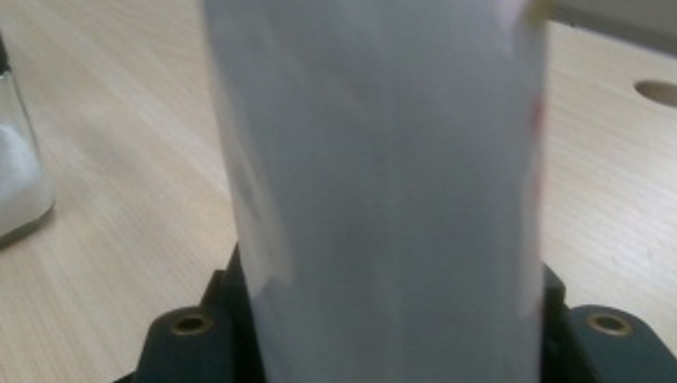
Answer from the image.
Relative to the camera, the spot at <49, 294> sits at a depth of 18.0 centimetres.
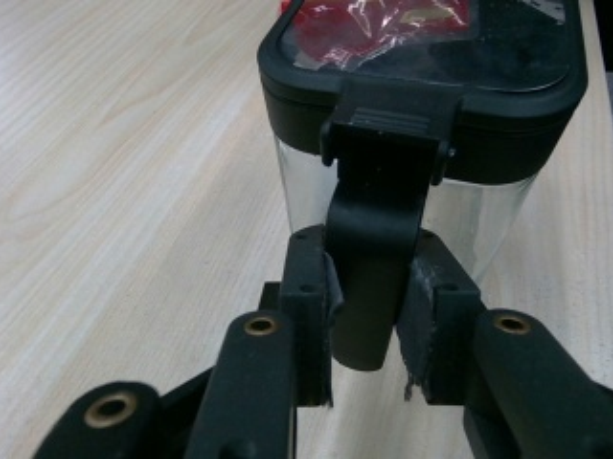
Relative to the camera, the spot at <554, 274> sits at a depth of 15.7 centimetres.
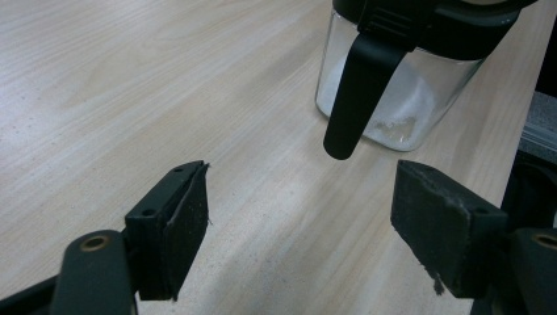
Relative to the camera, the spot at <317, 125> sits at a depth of 18.5 centimetres.
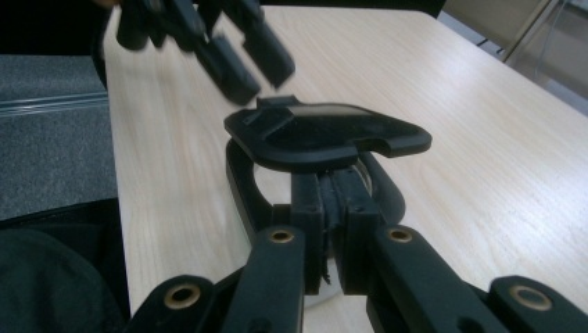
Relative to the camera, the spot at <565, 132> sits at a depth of 38.6 centimetres.
